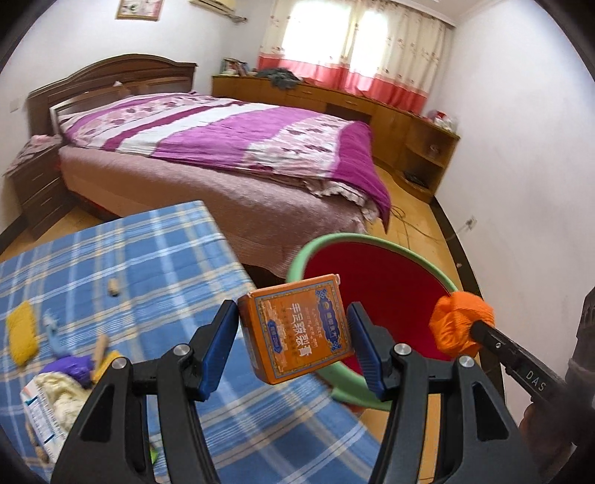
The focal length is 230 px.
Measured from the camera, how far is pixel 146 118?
119.5 cm

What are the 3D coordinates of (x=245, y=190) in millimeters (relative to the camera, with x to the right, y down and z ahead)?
(-151, -168, 668)

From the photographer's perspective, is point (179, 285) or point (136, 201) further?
point (136, 201)

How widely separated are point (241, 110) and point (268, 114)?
282 mm

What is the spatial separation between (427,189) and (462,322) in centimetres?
245.0

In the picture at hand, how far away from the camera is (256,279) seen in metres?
0.81

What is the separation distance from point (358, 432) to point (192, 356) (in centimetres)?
18.2

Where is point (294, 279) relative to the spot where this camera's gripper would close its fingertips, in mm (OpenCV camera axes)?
(0, 0, 110)

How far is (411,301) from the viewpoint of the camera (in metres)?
0.34

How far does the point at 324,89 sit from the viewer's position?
2.37m

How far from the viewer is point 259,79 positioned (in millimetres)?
2433

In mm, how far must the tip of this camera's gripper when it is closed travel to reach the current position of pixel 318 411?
123

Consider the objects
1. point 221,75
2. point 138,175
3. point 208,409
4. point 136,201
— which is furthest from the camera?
point 221,75

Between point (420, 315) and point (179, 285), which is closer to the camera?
point (179, 285)

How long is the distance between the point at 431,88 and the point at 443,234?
219.5 cm

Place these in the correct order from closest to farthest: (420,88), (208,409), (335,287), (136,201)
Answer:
(335,287), (208,409), (136,201), (420,88)

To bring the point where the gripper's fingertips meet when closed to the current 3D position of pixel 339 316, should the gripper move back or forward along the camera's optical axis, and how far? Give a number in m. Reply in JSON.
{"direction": "back", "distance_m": 0.023}

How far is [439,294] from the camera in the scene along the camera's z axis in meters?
0.29

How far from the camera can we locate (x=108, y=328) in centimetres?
17.5

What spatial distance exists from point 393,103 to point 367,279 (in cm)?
312.3

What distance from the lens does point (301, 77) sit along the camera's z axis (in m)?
2.60

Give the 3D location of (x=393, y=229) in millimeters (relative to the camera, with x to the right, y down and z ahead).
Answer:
(704, -124, 1532)

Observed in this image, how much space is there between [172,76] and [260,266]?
254.4 centimetres

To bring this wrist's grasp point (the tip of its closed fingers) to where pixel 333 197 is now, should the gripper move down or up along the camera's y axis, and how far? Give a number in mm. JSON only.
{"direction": "up", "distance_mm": 177}

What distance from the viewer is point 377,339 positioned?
84mm

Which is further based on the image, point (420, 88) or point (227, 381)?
point (420, 88)

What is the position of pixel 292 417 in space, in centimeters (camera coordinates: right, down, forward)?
(-0.2, 15.1, 16.1)
